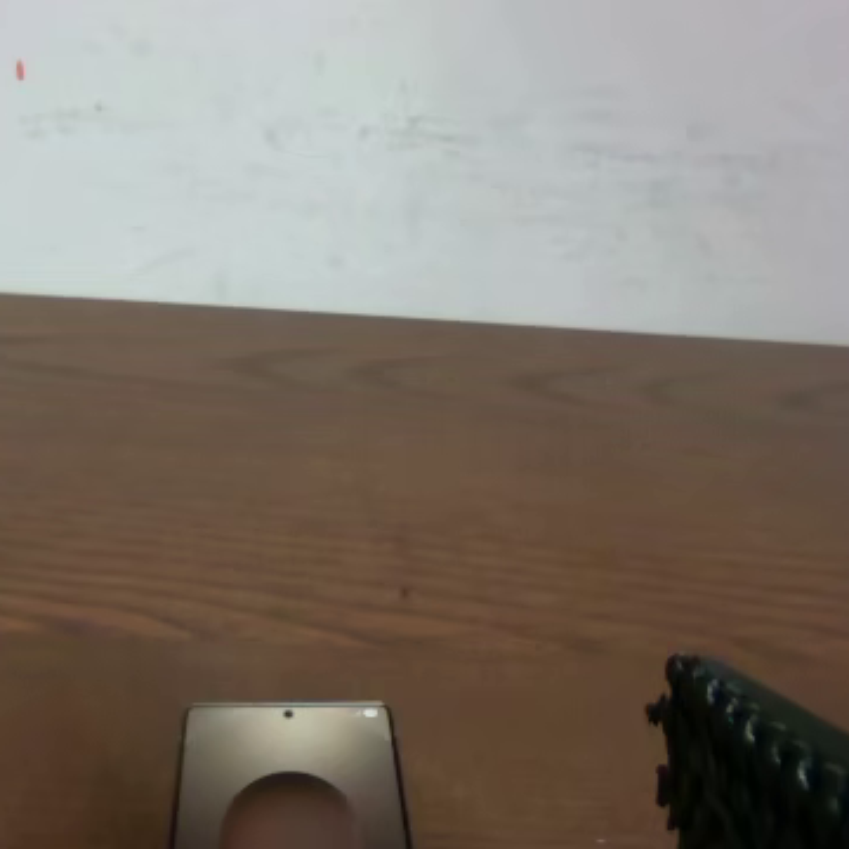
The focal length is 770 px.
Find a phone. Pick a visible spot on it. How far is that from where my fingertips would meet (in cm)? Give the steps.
Where the fingertips would meet: pixel (307, 696), depth: about 9.5 cm
Phone: pixel (291, 777), depth: about 26.5 cm
Forward = object depth - fingertip depth = 26.5 - 9.5 = 17.0 cm
Right of the fingertips: about -0.7 cm
Down from the fingertips: about 8.8 cm
Straight-line distance = sqrt(forward^2 + right^2 + down^2) = sqrt(17.0^2 + (-0.7)^2 + 8.8^2) = 19.2 cm
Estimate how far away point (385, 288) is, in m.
0.61
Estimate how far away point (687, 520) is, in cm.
41.6
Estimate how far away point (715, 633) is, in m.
0.34
